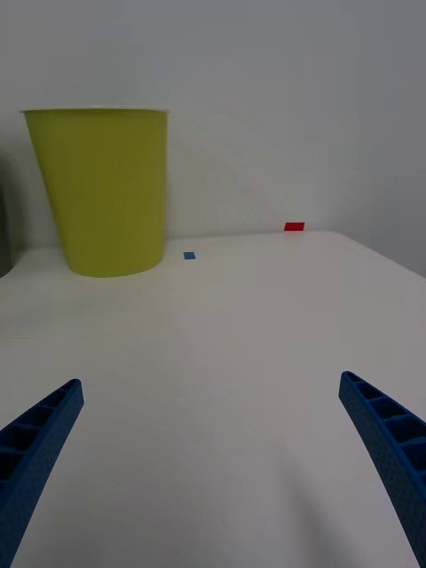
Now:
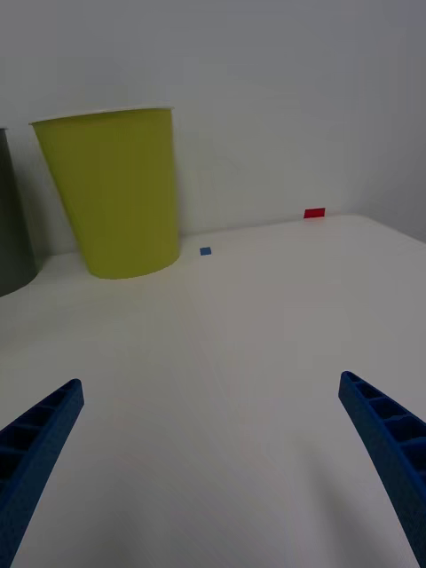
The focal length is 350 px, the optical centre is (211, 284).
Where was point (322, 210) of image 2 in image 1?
[302, 225]
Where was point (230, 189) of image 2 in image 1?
[216, 196]
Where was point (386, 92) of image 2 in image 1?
[368, 119]
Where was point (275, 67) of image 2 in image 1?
[269, 83]
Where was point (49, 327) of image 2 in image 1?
[29, 323]
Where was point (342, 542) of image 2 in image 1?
[335, 541]
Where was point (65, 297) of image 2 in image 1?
[45, 293]
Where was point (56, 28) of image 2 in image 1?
[54, 18]
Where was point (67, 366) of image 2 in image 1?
[51, 363]
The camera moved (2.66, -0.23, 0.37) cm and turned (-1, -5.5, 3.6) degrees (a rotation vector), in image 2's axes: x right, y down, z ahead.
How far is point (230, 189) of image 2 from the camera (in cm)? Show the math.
Match in image 1: (216, 196)
Lens distortion: small
Corrected for the turn = (216, 196) rotated by (1, 5.5, -3.6) degrees = (244, 188)
Shift in x = 244 - 230 = 14 px
Pixels from centre = 244 - 211 = 33 px
Depth = (focal length · move right - pixels from centre · move ahead) / shift = (350 · 2.66 - 33 · 0.37) / 14 = (931 - 12.21) / 14 = 918.79 / 14 = 65.6 cm
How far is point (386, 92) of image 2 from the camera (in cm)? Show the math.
Match in image 1: (368, 119)
Lens distortion: small
Corrected for the turn = (368, 119) rotated by (1, 5.5, -3.6) degrees = (400, 92)
Shift in x = 400 - 386 = 14 px
Pixels from centre = 400 - 211 = 189 px
Depth = (focal length · move right - pixels from centre · move ahead) / shift = (350 · 2.66 - 189 · 0.37) / 14 = (931 - 69.93) / 14 = 861.07 / 14 = 61.5 cm
